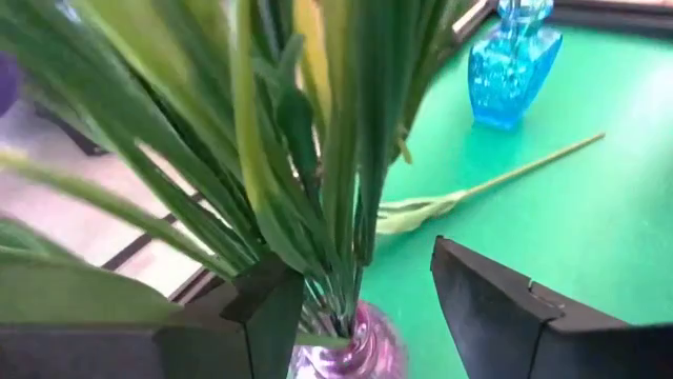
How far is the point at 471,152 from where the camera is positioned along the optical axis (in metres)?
0.368

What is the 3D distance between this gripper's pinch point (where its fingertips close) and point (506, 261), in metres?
0.215

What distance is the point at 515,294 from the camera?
0.068 meters

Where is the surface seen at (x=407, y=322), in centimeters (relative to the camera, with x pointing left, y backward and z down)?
(-5.2, -25.8, 9.8)

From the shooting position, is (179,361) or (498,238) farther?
(498,238)

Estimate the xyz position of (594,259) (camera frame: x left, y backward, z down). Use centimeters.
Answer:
(-20.3, -26.8, 5.3)

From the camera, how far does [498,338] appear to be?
69mm

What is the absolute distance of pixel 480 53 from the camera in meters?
0.335

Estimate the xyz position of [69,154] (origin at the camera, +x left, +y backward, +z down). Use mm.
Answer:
(1608, -2009, -230)

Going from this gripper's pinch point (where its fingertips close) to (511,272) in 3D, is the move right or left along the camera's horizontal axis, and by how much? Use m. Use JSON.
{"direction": "right", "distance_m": 0.030}

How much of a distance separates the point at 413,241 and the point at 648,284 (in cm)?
17.3

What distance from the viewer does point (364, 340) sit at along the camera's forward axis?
15.1 cm

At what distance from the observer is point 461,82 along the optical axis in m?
0.456

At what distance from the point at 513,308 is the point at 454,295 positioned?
2.4cm

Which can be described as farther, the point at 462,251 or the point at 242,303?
the point at 462,251

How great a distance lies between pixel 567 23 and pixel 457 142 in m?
0.317

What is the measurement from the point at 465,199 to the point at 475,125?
4.53 inches

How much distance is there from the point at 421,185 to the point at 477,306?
27.7 cm

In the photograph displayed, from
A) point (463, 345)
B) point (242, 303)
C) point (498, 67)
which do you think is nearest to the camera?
point (242, 303)

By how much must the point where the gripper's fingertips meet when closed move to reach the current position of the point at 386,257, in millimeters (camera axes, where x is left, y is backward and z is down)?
(-31, -189, 37)

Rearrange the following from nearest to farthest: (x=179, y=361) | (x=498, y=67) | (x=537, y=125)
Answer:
(x=179, y=361)
(x=498, y=67)
(x=537, y=125)

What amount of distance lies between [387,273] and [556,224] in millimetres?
154

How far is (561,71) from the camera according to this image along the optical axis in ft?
1.439

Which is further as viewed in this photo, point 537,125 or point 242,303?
point 537,125

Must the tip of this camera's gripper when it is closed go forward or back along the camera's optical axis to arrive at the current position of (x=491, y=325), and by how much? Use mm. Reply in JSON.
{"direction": "back", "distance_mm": 38}

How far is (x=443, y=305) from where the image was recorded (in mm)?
96

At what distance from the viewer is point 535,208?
1.010ft
